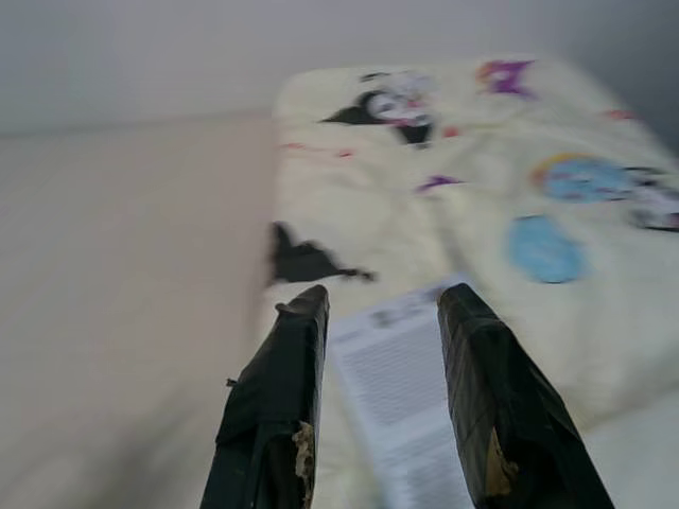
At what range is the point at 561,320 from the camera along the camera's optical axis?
1.235ft

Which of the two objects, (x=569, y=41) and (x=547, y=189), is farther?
(x=569, y=41)

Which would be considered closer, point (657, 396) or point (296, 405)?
point (296, 405)

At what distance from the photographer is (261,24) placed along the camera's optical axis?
82.9 cm

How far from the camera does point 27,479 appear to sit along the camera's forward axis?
415 millimetres

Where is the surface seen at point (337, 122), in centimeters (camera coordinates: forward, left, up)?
(76.1, -0.1, 22.2)

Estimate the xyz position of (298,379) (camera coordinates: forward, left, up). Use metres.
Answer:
(0.068, 0.006, -0.020)

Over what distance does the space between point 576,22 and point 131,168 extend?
906 millimetres

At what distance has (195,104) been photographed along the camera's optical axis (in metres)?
0.923

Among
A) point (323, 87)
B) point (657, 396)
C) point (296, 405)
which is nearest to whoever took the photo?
point (296, 405)

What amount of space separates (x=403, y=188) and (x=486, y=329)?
538 millimetres

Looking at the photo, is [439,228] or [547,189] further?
[547,189]

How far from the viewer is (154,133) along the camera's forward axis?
90.5 cm

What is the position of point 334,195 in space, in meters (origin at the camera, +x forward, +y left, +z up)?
(0.597, 0.004, 0.074)

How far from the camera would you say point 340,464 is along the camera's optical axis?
34.1 cm

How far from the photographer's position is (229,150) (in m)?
0.827

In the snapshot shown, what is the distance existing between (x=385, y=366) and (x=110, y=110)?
0.864 m

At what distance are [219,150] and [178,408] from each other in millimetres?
524

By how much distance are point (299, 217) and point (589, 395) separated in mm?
374

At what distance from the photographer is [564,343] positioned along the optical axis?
368 mm

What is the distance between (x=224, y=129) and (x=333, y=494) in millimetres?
742

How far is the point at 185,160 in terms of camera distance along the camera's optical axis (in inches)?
32.11

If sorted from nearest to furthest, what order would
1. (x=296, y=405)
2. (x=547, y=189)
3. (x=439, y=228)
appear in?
(x=296, y=405) < (x=439, y=228) < (x=547, y=189)
